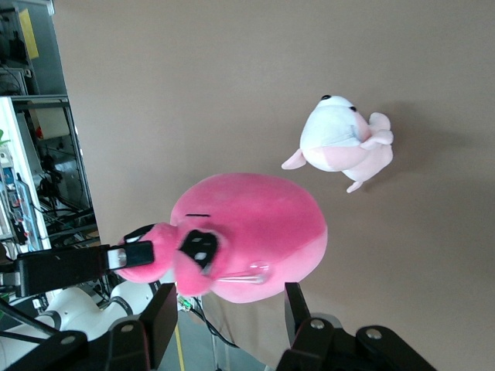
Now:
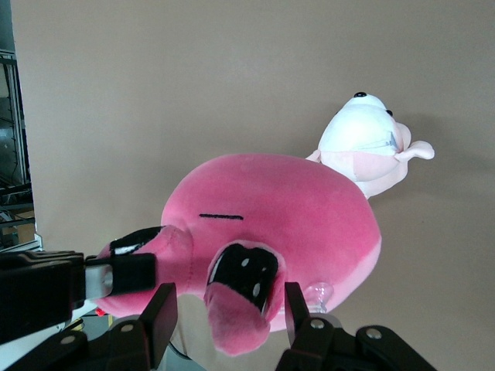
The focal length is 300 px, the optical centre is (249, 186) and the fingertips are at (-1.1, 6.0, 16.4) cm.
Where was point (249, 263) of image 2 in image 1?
[200, 240]
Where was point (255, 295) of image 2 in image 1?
[200, 259]
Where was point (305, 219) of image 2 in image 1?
[252, 217]
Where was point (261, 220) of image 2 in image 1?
[221, 217]
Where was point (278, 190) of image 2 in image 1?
[236, 197]
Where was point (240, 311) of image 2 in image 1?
[187, 266]
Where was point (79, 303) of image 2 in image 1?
[106, 270]
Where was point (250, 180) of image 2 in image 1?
[220, 191]
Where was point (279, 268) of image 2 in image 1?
[220, 245]
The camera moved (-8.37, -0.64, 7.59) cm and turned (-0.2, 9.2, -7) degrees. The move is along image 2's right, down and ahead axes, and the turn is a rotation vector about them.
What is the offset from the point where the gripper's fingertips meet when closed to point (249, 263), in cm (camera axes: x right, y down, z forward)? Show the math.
Match in image 1: (200, 240)
Lens distortion: small
Without the rotation = (200, 240) rotated by (0.2, -9.2, 7) degrees = (142, 232)
Parallax in x = 142 - 249 = -107 px
Pixels from centre = 142 - 249 = -107 px
Depth = (focal length * move right - pixels from centre * move ahead) / parallax = (300 * (-8.37) - (-107) * 7.59) / (-107) = (-2511 - (-812.13)) / (-107) = -1698.87 / (-107) = 15.9 cm
Right of the camera = (x - centre x) * depth / focal length = (249 - 249) * 15.9 / 300 = 0.0 cm
Down from the camera = (y - centre y) * depth / focal length = (263 - 186) * 15.9 / 300 = 4.1 cm
From the fingertips = (right, down, depth) - fingertips = (0.0, 4.1, 15.9) - (-1.1, 6.0, 16.4) = (1.1, -1.9, -0.5) cm
Between the fingers? no
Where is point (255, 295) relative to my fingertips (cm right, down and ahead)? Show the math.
Match in image 1: (200, 259)
Lens distortion: small
Without the rotation = (200, 259) rotated by (0.2, -9.2, 7) degrees = (140, 251)
Parallax in x = 140 - 255 = -115 px
Pixels from centre = 140 - 249 = -109 px
Depth = (focal length * move right - pixels from centre * move ahead) / parallax = (300 * (-8.37) - (-109) * 7.59) / (-115) = (-2511 - (-827.31)) / (-115) = -1683.69 / (-115) = 14.6 cm
Right of the camera = (x - centre x) * depth / focal length = (255 - 249) * 14.6 / 300 = 0.3 cm
Down from the camera = (y - centre y) * depth / focal length = (295 - 186) * 14.6 / 300 = 5.3 cm
From the fingertips = (right, down, depth) - fingertips = (0.3, 5.3, 14.6) - (-1.1, 6.0, 16.4) = (1.4, -0.7, -1.8) cm
Between the fingers? yes
